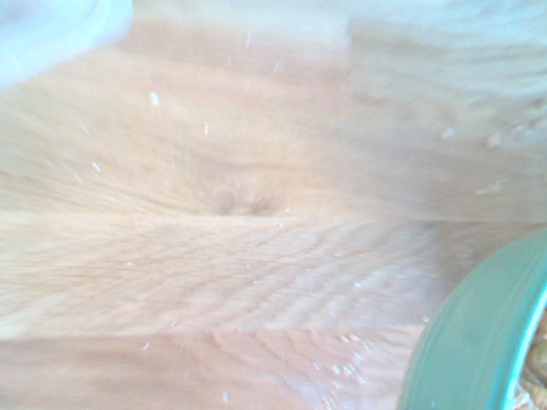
The camera is separated from the spot at pixel (306, 69) by 244 mm.
The camera is separated from the spot at pixel (323, 379) by 225 mm.
The camera is separated from the spot at pixel (33, 28) by 221 mm.
The camera is separated from the spot at pixel (73, 339) by 205 mm.
The camera is separated from the spot at pixel (460, 26) by 271 mm.
The camera is separated from the spot at pixel (39, 84) by 218 mm.
